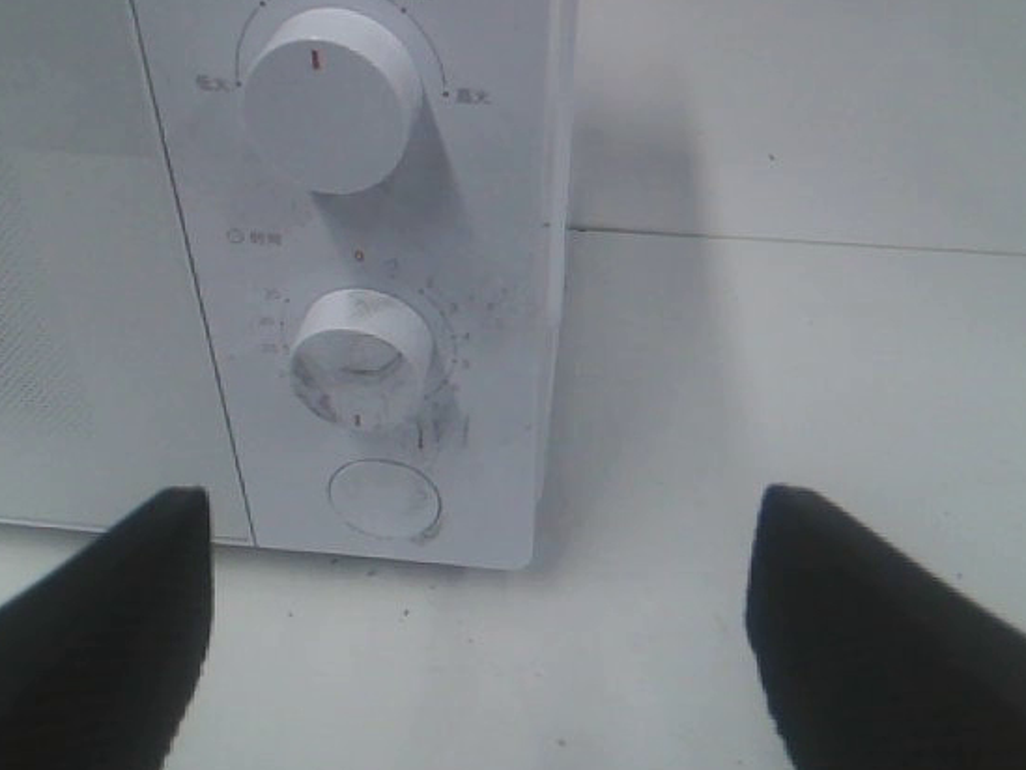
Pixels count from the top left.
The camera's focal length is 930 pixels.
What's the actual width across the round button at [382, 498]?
3.5 centimeters.
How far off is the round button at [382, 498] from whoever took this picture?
29.3 centimeters.
